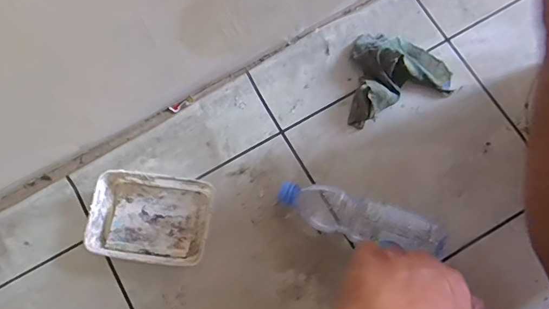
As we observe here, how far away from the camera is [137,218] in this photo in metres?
0.630

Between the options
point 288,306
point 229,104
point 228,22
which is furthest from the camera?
point 229,104

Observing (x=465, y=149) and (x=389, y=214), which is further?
(x=465, y=149)

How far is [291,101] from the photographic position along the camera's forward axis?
2.220 feet

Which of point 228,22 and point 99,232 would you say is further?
point 99,232

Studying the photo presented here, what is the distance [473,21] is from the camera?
68.9 centimetres

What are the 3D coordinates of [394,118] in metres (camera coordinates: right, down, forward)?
(0.189, -0.057, 0.650)

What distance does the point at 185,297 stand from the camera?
618 mm

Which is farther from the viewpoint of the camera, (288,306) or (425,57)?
(425,57)

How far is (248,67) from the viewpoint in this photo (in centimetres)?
69.3

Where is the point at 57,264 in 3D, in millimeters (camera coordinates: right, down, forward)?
(-320, 162, 631)

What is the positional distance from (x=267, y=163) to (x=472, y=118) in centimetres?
33.1

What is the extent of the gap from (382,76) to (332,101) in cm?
8.7

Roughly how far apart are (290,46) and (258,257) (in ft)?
1.136

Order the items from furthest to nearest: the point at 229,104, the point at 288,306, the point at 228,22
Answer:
the point at 229,104, the point at 288,306, the point at 228,22

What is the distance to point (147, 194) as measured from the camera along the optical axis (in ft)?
2.120

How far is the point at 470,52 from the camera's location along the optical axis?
27.29 inches

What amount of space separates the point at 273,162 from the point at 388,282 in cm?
41.1

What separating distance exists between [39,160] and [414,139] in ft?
1.876

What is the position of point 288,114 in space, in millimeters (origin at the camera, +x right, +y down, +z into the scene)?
(22, -65, 671)

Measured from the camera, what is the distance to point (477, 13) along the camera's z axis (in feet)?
2.272

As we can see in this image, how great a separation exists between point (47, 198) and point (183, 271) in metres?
0.240

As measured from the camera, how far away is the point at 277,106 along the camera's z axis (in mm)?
675
